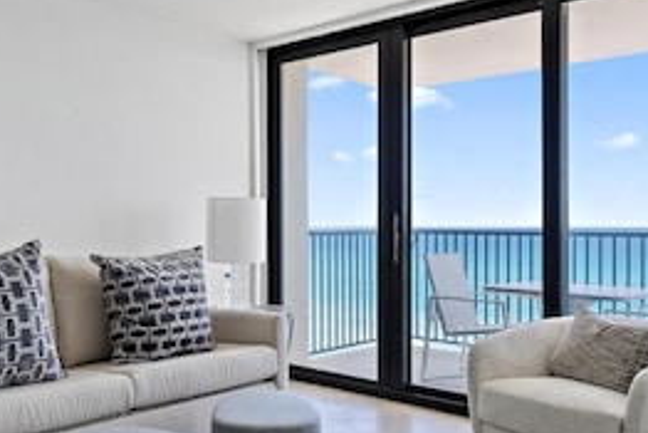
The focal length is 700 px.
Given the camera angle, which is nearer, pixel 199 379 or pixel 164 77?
pixel 199 379

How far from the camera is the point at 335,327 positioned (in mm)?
5778

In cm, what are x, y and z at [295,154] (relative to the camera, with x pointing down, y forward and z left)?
(-45, 522, 23)

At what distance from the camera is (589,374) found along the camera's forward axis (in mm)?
3068

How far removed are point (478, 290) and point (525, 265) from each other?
0.72 m

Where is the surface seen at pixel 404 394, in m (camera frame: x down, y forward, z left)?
(1.12, 4.39, -0.49)

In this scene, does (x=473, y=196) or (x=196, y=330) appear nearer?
(x=196, y=330)

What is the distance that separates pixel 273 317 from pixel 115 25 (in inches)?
78.4

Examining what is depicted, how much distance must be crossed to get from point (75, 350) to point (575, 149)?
2.72m

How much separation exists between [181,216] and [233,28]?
1314mm

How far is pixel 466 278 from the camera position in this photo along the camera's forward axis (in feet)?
16.6

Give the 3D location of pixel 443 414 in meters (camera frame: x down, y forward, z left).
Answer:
(1.17, 4.14, -0.69)

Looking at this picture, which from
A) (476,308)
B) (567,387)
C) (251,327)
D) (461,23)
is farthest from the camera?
(476,308)

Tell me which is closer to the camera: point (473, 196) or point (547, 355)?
point (547, 355)

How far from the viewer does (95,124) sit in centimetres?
399

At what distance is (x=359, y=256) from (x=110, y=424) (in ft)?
10.8

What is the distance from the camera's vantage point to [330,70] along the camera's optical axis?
5.35 meters

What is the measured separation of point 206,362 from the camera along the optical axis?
10.2ft

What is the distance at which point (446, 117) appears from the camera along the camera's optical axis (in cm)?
489

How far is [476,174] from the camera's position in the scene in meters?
5.41

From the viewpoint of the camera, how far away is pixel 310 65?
5.26 meters

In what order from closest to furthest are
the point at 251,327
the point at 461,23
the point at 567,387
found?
the point at 567,387 < the point at 251,327 < the point at 461,23

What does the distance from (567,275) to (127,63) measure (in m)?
2.79
